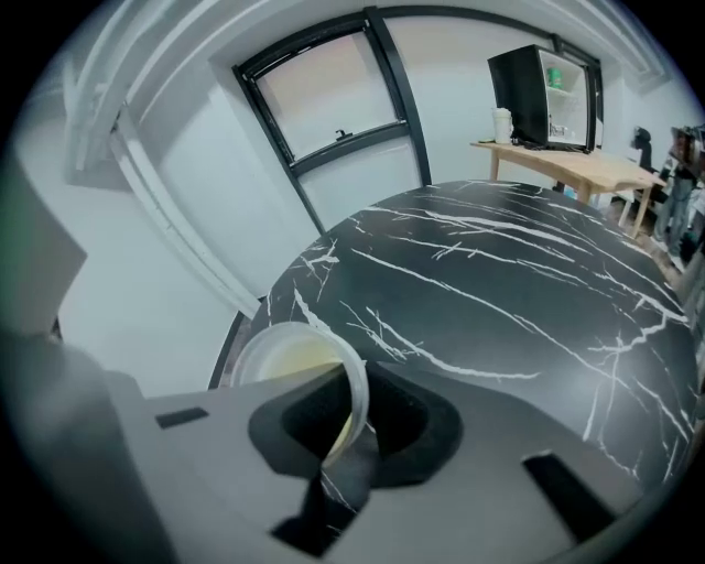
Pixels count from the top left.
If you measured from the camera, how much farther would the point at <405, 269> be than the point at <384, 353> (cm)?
7.4 cm

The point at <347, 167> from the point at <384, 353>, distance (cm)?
125.9 cm

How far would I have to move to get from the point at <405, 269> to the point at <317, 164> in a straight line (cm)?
116.1 cm

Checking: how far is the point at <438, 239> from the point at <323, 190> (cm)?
116.5 cm

